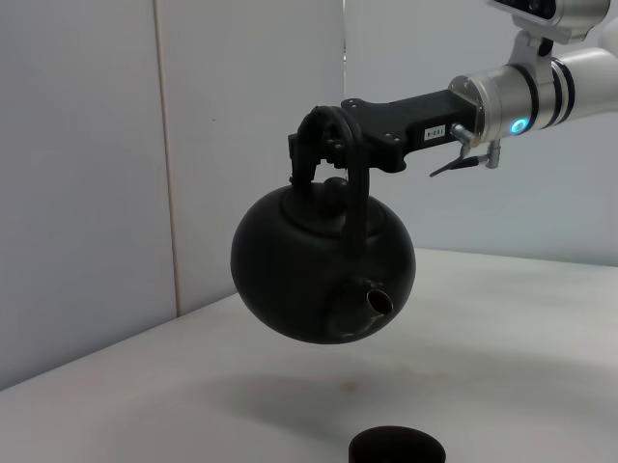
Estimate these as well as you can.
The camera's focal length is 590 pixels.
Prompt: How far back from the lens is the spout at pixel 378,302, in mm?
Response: Around 356 millimeters.

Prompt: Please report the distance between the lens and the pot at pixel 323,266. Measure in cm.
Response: The pot at pixel 323,266 sits about 36 centimeters away.

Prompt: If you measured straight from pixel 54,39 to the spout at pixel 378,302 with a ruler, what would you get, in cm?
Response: Looks like 35 centimeters.

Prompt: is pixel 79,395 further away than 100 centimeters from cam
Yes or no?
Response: No.

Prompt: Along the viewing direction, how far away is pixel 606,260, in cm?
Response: The camera is 80 centimeters from pixel 606,260.

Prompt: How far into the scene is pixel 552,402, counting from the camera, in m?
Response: Maybe 0.42 meters.

